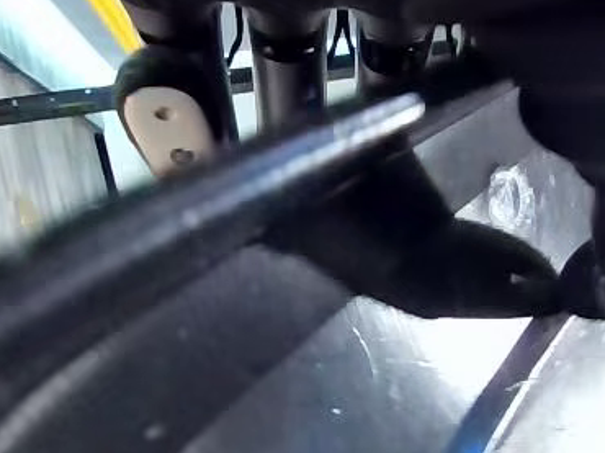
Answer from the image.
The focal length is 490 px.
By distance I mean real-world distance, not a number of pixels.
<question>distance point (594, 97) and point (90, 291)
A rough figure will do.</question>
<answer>7 cm</answer>
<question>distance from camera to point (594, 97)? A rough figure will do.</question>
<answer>6 cm</answer>
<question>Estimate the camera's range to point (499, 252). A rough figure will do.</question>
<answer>10 cm</answer>
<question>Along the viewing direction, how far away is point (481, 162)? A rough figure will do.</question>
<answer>10 cm</answer>
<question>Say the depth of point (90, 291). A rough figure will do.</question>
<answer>7 cm</answer>
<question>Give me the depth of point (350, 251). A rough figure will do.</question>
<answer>9 cm</answer>
